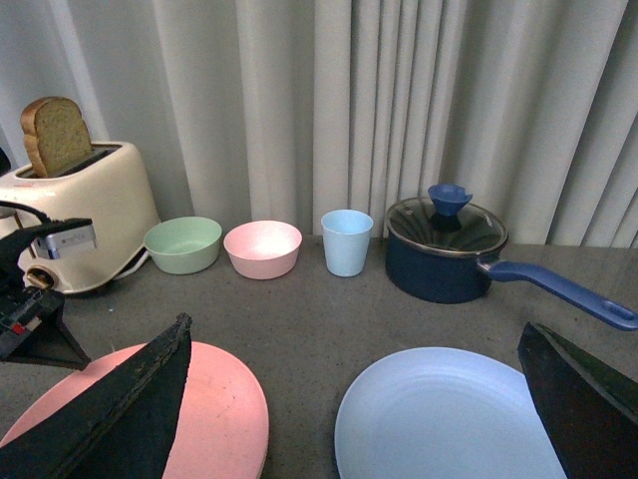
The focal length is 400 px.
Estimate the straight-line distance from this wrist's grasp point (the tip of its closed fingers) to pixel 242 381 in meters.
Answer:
0.312

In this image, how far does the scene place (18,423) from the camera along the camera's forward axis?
0.329m

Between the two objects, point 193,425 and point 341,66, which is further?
point 341,66

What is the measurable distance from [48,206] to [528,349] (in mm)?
527

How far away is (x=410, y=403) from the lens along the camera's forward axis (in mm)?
395

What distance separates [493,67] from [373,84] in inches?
6.62

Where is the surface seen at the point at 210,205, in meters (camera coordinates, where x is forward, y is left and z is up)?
(0.691, 0.189, 0.069)

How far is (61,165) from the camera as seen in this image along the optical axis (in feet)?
1.768

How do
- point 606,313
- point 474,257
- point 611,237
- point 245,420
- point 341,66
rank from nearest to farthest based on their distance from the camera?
point 245,420, point 606,313, point 474,257, point 341,66, point 611,237

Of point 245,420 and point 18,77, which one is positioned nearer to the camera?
point 245,420

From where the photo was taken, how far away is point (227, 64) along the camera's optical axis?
589 millimetres

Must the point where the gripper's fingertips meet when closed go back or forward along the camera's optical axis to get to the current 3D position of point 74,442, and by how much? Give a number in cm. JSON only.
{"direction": "back", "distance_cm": 4.0}

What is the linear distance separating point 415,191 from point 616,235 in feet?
1.139

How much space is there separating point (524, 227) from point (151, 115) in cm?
64.7

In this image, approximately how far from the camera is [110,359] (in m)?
0.401

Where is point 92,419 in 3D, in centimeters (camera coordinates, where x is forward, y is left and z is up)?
(6.5, 3.8, -2.9)

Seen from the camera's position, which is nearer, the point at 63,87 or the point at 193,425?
the point at 193,425

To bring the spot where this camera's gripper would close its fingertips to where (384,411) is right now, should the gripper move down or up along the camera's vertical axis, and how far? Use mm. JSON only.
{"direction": "down", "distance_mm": 140}

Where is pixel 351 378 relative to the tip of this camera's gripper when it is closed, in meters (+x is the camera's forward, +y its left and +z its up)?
(0.329, -0.027, -0.123)

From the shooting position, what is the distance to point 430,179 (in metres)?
0.626

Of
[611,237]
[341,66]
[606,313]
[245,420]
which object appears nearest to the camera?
[245,420]

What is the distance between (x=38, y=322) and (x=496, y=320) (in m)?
0.497

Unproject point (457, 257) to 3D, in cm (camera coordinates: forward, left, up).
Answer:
(49.3, -17.1, -1.7)

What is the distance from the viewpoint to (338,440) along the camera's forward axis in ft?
1.107

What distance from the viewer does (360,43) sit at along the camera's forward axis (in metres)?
0.527

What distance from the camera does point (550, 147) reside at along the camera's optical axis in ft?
1.937

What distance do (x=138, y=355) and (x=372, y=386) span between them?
0.350 meters
